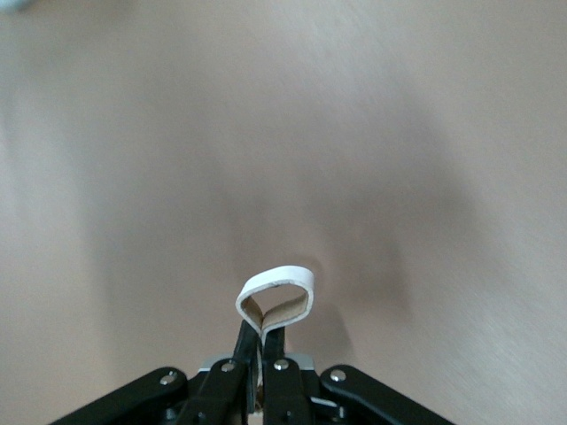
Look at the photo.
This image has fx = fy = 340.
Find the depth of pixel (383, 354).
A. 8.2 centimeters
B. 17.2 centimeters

B. 17.2 centimeters

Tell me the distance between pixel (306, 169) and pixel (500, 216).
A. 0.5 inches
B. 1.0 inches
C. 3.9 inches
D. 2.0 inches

C. 3.9 inches

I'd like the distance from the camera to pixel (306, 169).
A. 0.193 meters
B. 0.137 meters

A. 0.193 meters

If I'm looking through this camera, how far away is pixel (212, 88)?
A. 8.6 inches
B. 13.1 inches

A. 8.6 inches

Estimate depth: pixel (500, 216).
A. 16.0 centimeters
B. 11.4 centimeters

A. 16.0 centimeters

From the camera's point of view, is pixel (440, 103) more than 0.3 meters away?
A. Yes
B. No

B. No

